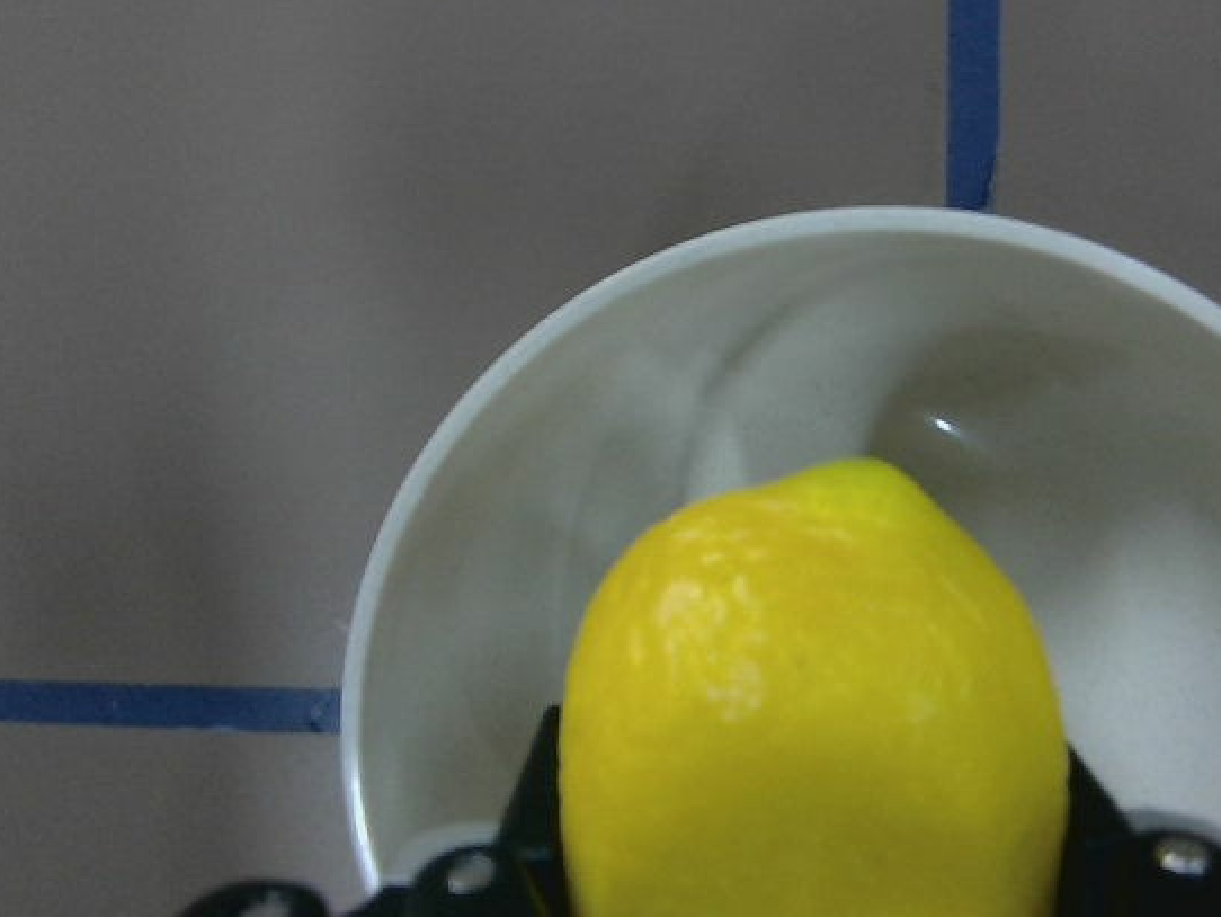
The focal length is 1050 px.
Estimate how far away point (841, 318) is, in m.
0.19
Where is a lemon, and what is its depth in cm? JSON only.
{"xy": [814, 726], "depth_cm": 13.2}
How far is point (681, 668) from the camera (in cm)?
13.7
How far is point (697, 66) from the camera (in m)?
0.20
